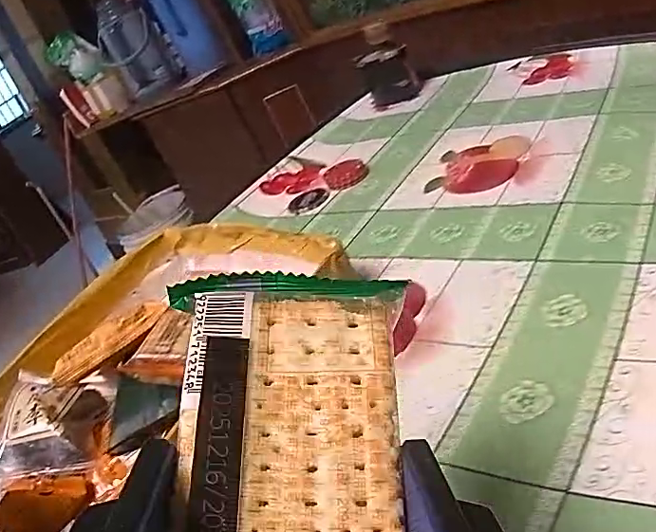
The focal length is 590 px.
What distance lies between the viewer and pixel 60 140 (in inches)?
87.14

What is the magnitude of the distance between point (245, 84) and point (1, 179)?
2640 millimetres

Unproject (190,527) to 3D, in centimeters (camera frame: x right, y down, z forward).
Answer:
(-2.4, 4.7, 9.6)

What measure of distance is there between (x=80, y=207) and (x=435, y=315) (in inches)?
101.74

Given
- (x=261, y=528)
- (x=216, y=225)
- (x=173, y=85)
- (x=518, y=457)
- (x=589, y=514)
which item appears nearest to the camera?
(x=261, y=528)

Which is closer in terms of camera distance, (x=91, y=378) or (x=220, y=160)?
(x=91, y=378)

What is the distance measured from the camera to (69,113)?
1.95 m

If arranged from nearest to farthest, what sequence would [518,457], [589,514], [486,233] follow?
1. [589,514]
2. [518,457]
3. [486,233]

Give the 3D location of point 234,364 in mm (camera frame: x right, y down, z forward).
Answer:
(-20, 21, 123)

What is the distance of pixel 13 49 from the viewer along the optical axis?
78.83 inches

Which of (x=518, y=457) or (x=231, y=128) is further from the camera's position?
(x=231, y=128)

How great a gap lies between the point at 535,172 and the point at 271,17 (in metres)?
1.28

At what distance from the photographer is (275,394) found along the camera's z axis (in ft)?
0.39

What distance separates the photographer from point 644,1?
0.96 m

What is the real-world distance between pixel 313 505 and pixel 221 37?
1672 millimetres

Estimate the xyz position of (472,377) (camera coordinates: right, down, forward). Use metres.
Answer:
(0.066, 0.050, 0.257)

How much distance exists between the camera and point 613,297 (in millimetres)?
259

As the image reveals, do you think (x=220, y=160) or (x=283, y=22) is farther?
(x=220, y=160)

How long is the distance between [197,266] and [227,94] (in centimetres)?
118.0

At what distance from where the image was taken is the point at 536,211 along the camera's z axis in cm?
34.5

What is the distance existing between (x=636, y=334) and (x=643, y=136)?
7.98 inches

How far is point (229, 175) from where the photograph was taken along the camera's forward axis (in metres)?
1.71

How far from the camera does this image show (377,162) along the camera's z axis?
51.2cm
